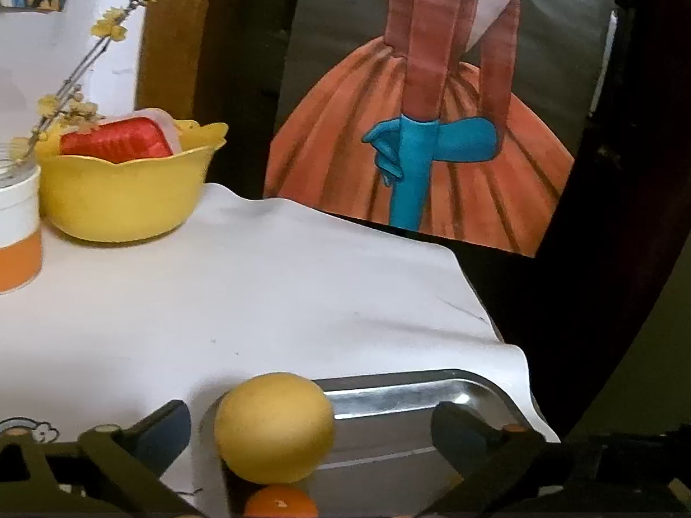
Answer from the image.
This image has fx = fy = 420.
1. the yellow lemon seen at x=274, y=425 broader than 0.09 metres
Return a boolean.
false
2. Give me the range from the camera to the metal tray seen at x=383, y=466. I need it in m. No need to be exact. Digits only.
0.22
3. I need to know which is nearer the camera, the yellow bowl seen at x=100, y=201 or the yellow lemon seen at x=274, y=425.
yellow lemon
